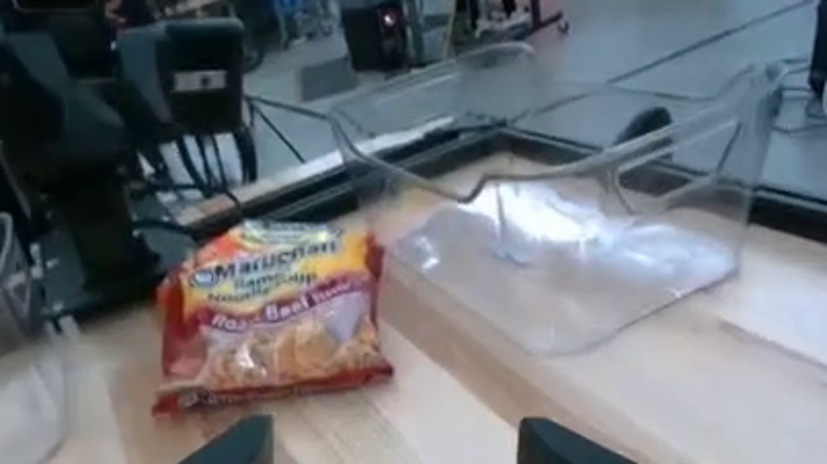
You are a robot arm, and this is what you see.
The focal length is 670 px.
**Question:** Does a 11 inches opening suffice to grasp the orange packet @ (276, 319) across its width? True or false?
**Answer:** True

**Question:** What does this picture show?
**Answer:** It shows a packet of instant noodles and clear plastic containers on a wooden table, seen from a gripper's camera.

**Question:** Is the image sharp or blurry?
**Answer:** Somewhat blurry

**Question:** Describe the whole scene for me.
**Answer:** A packet of Maruchan ramen noodle soup, roast beef flavor, lies on a light wooden tabletop with a clear plastic bin to its right. Part of another clear container shows at the left edge, and two dark gripper fingertips poke in at the bottom. Behind the table are black robotic-looking equipment, cables and a grey floor.

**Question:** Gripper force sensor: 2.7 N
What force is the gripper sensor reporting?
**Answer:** 2.7 N

